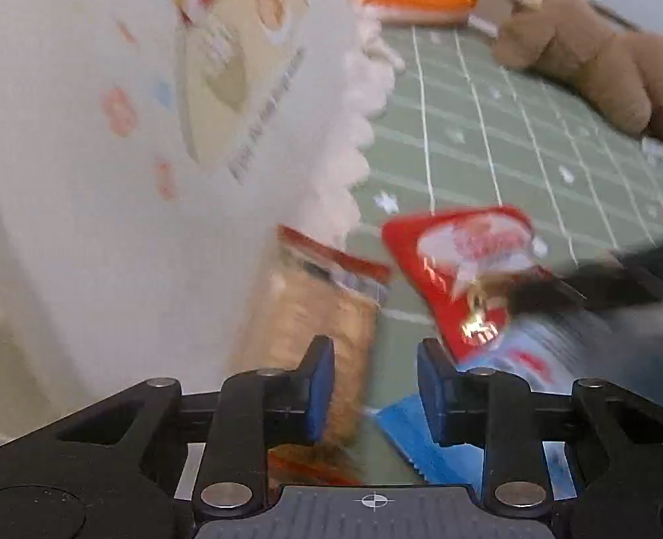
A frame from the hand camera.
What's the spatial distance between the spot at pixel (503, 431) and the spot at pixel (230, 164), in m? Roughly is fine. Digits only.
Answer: 0.13
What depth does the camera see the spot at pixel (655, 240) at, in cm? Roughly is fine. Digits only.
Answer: 34
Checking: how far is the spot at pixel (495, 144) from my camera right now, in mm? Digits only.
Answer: 346
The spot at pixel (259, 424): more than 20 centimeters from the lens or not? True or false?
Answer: false
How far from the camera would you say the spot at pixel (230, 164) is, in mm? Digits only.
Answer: 175
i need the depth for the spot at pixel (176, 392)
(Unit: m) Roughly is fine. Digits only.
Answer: 0.09
